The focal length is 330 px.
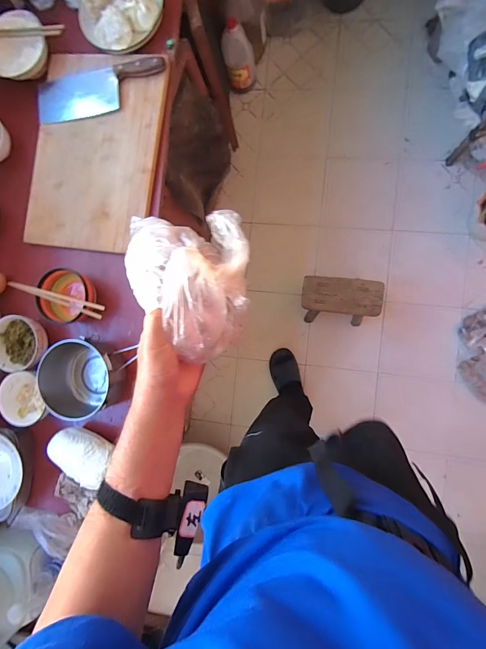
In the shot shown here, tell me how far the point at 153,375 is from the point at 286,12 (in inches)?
72.10

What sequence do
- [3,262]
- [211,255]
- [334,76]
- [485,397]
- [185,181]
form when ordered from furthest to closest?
[334,76]
[485,397]
[185,181]
[3,262]
[211,255]

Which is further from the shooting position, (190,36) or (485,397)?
(485,397)

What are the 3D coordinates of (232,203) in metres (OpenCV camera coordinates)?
(-0.046, -0.541, 1.473)

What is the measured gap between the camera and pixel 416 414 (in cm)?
136.7

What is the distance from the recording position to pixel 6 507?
0.745 m

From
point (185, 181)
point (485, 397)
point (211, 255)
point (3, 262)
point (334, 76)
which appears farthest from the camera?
point (334, 76)

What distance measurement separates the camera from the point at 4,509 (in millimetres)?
744

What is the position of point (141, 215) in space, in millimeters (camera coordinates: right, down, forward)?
(-231, -248, 752)

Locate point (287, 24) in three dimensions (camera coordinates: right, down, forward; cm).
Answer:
(20.2, -135.9, 149.5)

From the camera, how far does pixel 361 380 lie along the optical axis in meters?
1.404

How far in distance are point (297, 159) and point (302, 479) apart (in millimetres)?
1396

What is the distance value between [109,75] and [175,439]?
0.837 meters

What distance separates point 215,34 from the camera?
4.344 feet

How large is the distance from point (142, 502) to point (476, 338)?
1331mm

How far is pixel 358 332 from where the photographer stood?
1402 mm

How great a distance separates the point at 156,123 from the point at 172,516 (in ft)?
2.601

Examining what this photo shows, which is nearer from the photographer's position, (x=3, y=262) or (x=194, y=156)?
(x=3, y=262)

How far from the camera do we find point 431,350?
1351 millimetres

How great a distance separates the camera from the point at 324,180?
145.2 cm

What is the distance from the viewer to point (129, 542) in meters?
0.329

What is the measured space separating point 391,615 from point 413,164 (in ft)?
5.379
